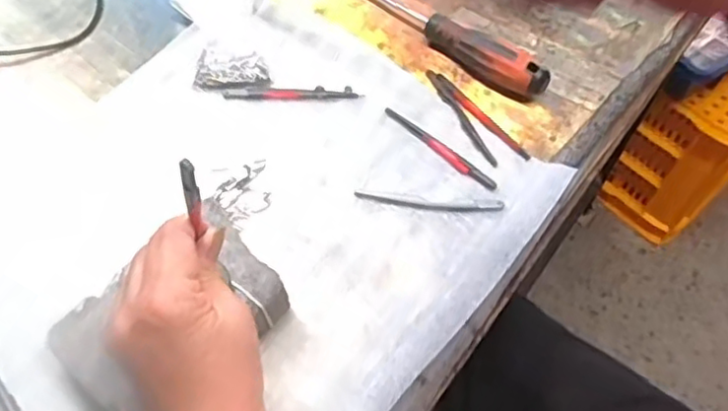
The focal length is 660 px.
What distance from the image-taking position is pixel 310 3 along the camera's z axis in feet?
1.799

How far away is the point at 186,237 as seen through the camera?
11.99 inches

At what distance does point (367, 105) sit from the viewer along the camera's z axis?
51.1 cm

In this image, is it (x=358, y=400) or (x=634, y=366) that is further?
(x=634, y=366)

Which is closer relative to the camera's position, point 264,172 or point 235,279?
point 235,279

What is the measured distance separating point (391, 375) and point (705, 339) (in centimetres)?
81.5

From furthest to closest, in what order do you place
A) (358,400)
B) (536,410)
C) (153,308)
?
(536,410), (358,400), (153,308)

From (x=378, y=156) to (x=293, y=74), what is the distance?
101mm

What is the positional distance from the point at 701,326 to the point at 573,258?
21.7 centimetres

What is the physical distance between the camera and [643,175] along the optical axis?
101.9 cm

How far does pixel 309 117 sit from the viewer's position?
0.505m

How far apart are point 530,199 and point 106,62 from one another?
347 mm

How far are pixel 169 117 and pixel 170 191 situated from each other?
0.213 feet

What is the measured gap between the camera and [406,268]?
1.431 feet

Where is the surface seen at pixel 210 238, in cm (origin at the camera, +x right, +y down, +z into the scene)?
(-7.6, 1.6, 32.4)

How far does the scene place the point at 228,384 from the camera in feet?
0.949

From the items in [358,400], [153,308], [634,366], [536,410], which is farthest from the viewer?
[634,366]

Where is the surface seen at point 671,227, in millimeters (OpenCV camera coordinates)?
(494, 35, 1079)

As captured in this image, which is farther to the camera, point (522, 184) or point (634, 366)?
point (634, 366)

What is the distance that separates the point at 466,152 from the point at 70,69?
1.047 ft

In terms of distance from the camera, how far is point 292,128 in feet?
1.634

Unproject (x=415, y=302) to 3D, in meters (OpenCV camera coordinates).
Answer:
(0.032, 0.061, 0.420)

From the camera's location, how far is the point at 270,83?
0.519 meters
